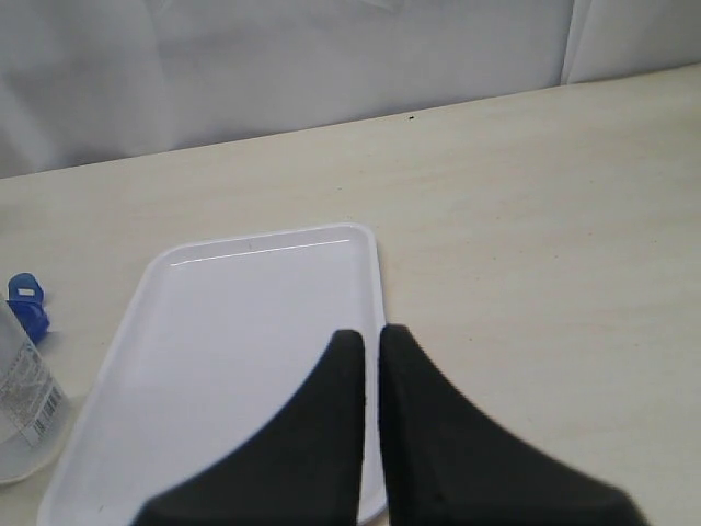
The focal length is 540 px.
Q: Pixel column 621, row 209 or pixel column 360, row 331: which one is farther away from the camera?
A: pixel column 621, row 209
Q: Pixel column 646, row 125 or pixel column 126, row 114: which one is farther away from the camera?
A: pixel column 126, row 114
Q: Guess how far pixel column 429, row 133 is from the lens. [millimetres]
A: 603 mm
Q: Checking: how far is pixel column 645, row 98 from my camera right now (millimetres)?
A: 602 mm
Q: Does pixel column 297, row 41 lie beyond 470 mm of the camera?
A: yes
